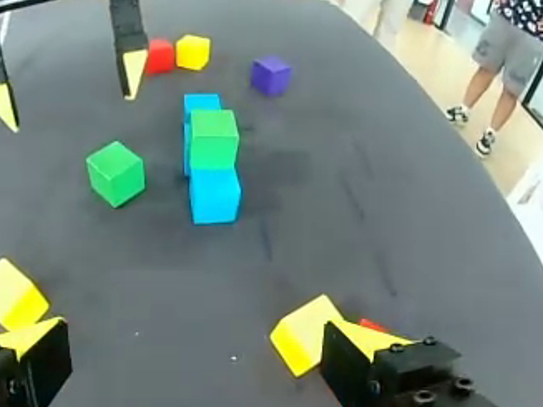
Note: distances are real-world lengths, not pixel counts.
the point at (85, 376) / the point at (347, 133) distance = 308 mm
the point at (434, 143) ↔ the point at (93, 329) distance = 378 mm
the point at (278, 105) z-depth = 357 mm
